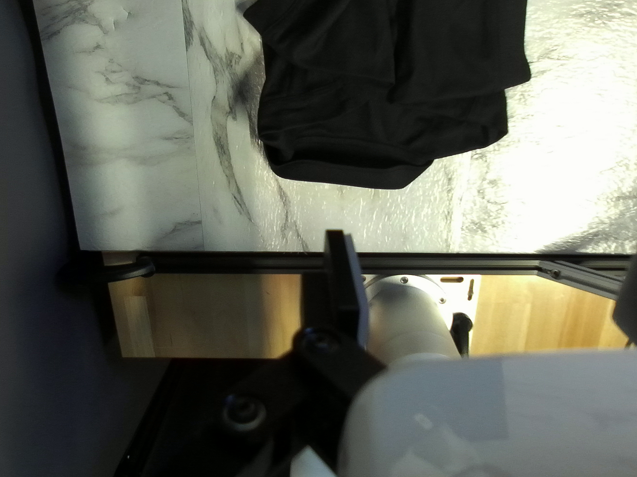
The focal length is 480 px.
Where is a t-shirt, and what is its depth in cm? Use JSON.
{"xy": [393, 71], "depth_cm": 48.0}
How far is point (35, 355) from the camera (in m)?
0.549
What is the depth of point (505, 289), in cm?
59.7
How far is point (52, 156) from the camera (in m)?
0.568
